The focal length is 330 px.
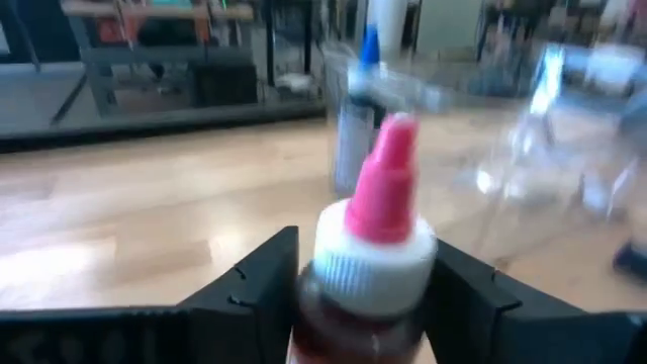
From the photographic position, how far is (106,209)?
233 mm

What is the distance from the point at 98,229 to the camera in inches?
8.47

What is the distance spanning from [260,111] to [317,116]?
7.4 cm

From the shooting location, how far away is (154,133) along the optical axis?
13.84 inches

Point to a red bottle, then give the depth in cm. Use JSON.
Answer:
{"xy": [369, 265], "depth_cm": 6.7}

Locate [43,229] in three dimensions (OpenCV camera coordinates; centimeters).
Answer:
(-18.5, 2.9, 21.2)

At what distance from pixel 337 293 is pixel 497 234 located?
0.669 ft

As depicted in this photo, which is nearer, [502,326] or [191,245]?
[502,326]

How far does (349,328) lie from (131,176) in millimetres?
267

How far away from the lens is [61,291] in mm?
171

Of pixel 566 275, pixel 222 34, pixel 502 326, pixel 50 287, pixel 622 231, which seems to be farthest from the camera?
pixel 222 34

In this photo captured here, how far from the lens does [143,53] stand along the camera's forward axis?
3116 millimetres

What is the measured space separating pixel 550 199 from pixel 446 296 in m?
0.260

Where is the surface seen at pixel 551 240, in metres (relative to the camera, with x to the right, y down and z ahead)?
(0.161, 0.039, 0.231)

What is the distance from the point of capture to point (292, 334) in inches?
3.26

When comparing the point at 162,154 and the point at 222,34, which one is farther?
the point at 222,34

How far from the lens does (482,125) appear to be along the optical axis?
0.435 m

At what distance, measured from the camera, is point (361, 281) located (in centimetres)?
6.8
